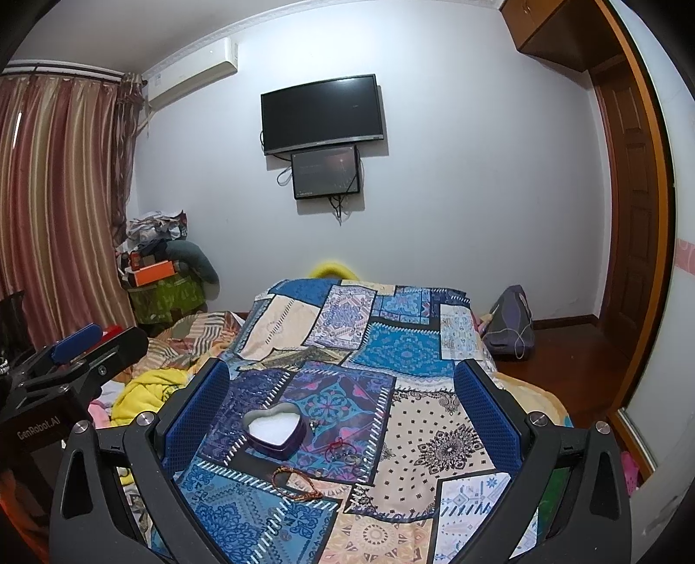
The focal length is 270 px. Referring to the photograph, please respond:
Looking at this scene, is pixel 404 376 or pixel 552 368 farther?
pixel 552 368

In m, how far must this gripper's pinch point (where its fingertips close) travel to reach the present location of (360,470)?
0.294

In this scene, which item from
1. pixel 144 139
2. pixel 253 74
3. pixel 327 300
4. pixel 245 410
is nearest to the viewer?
pixel 245 410

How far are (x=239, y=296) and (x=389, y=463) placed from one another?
1.770 m

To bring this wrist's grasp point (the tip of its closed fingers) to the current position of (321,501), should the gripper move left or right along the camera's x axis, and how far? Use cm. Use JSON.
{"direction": "left", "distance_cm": 2.3}

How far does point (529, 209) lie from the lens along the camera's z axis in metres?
1.339

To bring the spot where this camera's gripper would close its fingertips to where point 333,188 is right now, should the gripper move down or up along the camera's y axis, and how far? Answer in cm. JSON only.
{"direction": "up", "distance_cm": 60.0}

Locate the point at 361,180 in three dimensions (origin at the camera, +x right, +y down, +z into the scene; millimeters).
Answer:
(135, -627, 1494)

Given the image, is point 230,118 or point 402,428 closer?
point 402,428

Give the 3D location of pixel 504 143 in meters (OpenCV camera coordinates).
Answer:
(1.025, -0.883, 1.246)

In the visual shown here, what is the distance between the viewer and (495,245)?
1.461 m

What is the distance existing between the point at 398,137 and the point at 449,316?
111.7 centimetres

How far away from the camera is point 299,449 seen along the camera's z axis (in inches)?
13.89

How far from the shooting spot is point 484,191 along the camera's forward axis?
137.4 centimetres

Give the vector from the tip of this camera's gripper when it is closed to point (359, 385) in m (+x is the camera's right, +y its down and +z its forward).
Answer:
(0.038, 0.148, 0.351)

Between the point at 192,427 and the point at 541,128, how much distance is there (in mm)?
2050

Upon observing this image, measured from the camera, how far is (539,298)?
1.499 m

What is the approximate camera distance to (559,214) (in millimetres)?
1291

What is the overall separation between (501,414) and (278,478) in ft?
1.116

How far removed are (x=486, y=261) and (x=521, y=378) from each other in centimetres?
75.0

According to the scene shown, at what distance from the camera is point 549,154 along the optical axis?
3.888 feet

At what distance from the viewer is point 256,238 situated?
1727mm

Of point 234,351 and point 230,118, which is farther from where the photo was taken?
point 230,118

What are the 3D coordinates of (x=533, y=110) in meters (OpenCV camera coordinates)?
(1.272, -1.156, 1.111)

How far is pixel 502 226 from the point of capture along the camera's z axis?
4.640 ft

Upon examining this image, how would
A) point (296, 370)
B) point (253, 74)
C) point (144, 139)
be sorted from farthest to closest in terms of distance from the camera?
point (144, 139) > point (253, 74) > point (296, 370)

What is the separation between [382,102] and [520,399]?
5.307 ft
